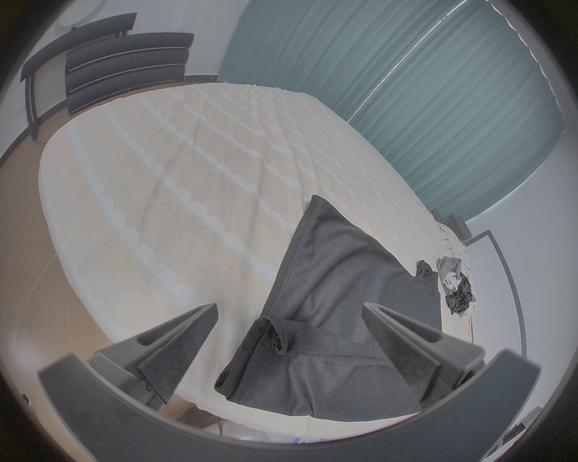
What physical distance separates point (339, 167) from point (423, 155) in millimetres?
1397

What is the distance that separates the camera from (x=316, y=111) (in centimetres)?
70.9

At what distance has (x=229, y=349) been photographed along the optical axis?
121 millimetres

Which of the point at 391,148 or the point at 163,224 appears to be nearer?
the point at 163,224

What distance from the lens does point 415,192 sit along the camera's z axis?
52.90 inches

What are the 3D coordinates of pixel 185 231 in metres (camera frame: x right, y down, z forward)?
(-0.111, 0.000, 0.152)

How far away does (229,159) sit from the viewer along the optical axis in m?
0.234

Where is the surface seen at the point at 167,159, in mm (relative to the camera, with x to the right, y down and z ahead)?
(-171, -102, 177)

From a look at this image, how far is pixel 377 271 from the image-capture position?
273 millimetres

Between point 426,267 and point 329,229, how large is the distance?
1.485ft

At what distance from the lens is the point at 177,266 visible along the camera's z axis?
0.437ft

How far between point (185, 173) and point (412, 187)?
187.7 centimetres

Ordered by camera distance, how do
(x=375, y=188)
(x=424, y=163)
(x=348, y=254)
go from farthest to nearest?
(x=424, y=163) > (x=375, y=188) > (x=348, y=254)

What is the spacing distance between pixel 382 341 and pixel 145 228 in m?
0.218

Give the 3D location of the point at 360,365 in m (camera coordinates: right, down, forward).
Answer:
(0.098, 0.183, 0.160)

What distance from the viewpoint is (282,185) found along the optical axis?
0.264 m

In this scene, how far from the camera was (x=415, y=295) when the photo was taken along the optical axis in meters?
0.315

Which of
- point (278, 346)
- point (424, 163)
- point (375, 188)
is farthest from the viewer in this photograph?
point (424, 163)

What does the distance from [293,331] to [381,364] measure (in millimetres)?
179

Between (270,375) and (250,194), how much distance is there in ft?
0.721

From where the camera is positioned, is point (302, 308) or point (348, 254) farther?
point (348, 254)

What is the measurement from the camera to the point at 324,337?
16.0 centimetres

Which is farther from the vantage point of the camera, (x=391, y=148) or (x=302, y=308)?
(x=391, y=148)
